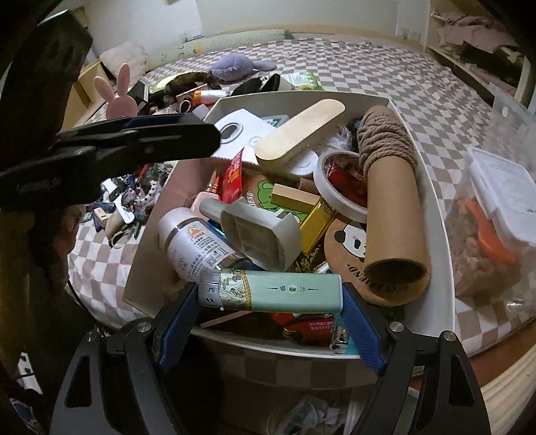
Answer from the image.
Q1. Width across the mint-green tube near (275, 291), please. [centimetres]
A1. 2.1 centimetres.

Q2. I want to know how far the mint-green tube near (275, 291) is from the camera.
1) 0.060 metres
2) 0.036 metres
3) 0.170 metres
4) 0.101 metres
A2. 4

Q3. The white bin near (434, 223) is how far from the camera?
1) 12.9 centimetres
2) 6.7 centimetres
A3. 1

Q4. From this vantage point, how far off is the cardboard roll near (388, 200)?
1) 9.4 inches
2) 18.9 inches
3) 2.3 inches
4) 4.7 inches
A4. 4

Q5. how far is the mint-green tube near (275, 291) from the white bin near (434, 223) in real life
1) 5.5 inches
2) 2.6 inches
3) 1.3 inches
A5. 1

